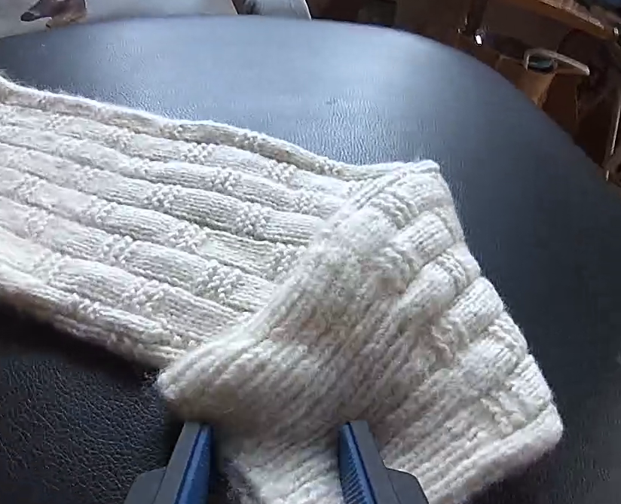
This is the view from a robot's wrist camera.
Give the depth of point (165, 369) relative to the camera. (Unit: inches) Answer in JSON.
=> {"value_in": 5}
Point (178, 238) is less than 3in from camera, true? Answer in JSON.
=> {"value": false}
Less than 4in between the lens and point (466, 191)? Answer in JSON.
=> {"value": false}
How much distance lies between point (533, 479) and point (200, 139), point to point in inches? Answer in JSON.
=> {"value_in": 7}
